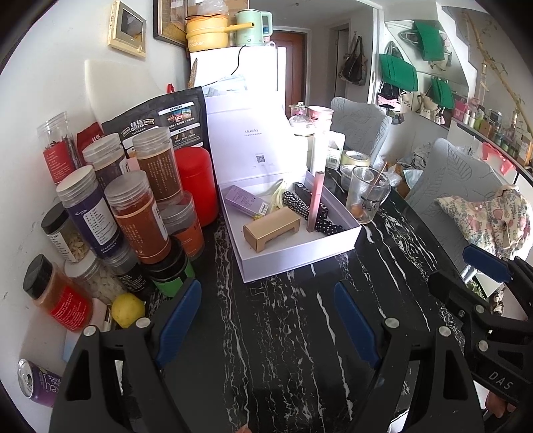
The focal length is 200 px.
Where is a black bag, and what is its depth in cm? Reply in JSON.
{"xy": [354, 69], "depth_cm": 160.8}
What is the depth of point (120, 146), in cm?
21.2
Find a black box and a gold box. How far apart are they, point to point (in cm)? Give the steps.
Black box: pixel (300, 190), depth ≈ 47.8 cm
Gold box: pixel (262, 230), depth ≈ 35.9 cm
Offset across the image ≈ 12.9 cm
Depth offset = 47.8 − 35.9 = 11.9 cm
Distance = √(offset across the image² + depth offset²) = √(12.9² + 11.9²) = 17.6 cm
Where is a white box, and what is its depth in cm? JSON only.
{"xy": [254, 149], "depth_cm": 47.5}
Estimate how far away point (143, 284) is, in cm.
27.9
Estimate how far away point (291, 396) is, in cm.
19.3
